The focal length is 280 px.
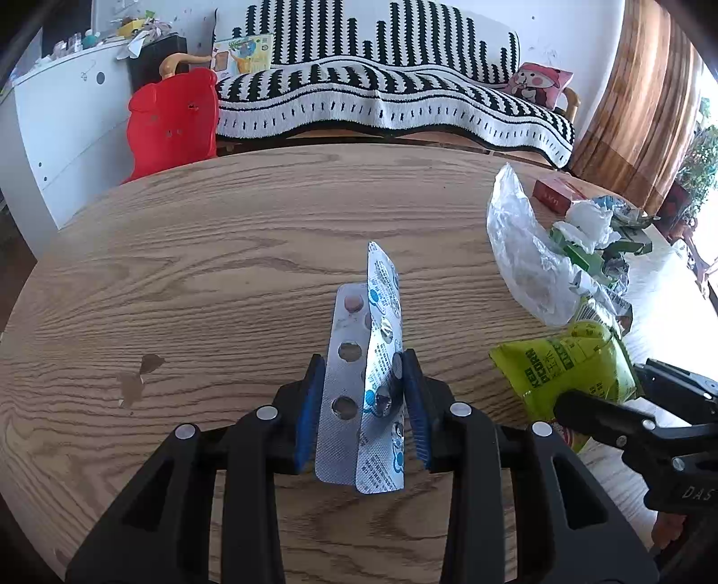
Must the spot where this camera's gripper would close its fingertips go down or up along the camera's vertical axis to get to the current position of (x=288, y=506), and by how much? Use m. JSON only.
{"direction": "down", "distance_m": 0.062}

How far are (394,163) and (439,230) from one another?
0.409ft

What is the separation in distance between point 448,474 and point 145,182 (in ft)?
1.42

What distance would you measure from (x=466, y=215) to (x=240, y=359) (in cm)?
22.1

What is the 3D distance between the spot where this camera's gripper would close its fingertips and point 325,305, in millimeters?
48

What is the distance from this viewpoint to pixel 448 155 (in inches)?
12.96

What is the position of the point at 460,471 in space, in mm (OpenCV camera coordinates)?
(25, 45, 56)

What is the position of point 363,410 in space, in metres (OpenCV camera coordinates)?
(0.001, 0.044, 0.097)

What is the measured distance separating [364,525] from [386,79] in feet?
3.25

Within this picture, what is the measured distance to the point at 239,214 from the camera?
0.22 metres

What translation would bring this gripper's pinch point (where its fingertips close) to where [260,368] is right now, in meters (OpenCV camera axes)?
(-0.053, 0.006, 0.006)

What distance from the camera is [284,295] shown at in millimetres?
168

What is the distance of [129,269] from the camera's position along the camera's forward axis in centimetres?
17.3

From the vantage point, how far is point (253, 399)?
126mm

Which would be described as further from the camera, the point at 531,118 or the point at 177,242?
the point at 531,118

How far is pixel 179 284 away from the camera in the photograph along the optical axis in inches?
6.59

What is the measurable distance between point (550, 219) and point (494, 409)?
245 millimetres

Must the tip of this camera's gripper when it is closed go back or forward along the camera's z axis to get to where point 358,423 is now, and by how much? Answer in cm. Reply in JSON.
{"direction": "back", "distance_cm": 3.1}

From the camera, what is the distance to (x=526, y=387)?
4.31 inches

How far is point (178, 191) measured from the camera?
24.5 cm

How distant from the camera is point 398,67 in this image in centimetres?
96.6

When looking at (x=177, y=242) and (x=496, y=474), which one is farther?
(x=177, y=242)

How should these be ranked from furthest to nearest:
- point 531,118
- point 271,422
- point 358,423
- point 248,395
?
1. point 531,118
2. point 248,395
3. point 358,423
4. point 271,422

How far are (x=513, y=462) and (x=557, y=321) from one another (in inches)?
4.79

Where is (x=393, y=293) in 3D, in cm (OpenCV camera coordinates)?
(1.6, 0.1, 13.7)

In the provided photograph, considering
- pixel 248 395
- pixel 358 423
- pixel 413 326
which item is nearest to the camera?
pixel 358 423

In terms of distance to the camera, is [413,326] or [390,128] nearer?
[413,326]
